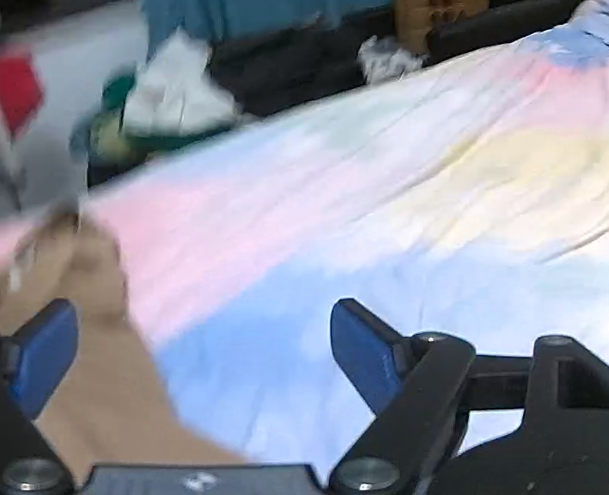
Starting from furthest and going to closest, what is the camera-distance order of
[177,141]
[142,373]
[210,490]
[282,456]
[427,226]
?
1. [177,141]
2. [427,226]
3. [142,373]
4. [282,456]
5. [210,490]

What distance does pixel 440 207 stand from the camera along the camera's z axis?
0.549m

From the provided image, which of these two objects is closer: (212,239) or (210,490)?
(210,490)

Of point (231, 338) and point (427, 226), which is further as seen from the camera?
point (427, 226)

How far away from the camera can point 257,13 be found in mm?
1777

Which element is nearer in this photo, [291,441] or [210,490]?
[210,490]

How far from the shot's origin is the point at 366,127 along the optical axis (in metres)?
0.758

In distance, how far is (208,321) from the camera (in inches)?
18.05

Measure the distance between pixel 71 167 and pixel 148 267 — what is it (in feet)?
4.549

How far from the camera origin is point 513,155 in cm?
61.2

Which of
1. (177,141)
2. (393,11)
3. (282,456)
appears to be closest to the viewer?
(282,456)

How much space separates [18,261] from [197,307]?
0.713 feet

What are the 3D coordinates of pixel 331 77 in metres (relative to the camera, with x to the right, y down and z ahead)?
(0.074, -0.423, 1.392)

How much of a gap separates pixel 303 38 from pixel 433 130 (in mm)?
822

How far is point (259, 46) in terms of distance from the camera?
4.669 ft

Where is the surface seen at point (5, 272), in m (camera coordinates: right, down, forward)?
(-0.311, 0.033, 0.542)

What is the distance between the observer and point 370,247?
0.516m

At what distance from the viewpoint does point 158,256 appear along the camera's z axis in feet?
1.856

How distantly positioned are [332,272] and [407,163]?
0.216 metres

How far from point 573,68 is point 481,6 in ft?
3.484

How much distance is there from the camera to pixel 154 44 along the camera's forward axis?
5.692 ft

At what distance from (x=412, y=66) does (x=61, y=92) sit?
1.128 meters

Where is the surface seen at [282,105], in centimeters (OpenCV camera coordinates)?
(-4.9, -34.7, 136.9)
